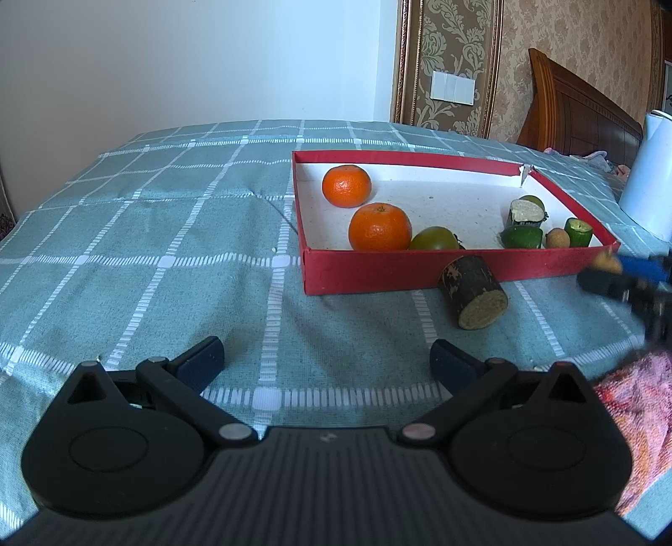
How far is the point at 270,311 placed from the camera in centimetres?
17.7

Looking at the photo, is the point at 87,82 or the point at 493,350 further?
the point at 87,82

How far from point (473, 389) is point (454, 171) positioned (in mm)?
323

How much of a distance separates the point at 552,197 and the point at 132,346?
44.2cm

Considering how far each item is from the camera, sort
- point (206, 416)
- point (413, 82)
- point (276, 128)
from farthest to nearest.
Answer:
1. point (413, 82)
2. point (276, 128)
3. point (206, 416)

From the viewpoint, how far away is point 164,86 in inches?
24.99

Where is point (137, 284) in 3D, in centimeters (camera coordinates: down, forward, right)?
(1.3, 18.8, -13.1)

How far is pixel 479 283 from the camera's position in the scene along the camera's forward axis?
158mm

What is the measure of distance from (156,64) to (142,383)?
0.842 meters

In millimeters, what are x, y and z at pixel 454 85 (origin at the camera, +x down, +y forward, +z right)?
(-543, 779, 383)

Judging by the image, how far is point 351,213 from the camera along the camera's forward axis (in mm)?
271

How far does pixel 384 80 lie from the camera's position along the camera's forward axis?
0.757 meters

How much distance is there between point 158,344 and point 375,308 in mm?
127

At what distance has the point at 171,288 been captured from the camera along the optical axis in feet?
0.617

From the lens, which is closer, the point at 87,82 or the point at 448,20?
the point at 87,82

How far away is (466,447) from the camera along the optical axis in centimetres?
5.1

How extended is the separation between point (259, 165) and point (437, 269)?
0.893ft

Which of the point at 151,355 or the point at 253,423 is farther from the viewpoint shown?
the point at 151,355

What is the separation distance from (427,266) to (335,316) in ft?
0.203

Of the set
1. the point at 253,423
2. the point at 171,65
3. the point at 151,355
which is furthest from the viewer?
the point at 171,65

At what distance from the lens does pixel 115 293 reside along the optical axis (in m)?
0.179

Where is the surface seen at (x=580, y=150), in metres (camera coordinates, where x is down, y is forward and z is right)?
(-0.531, 1.018, 1.164)

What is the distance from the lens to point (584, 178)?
1.677ft
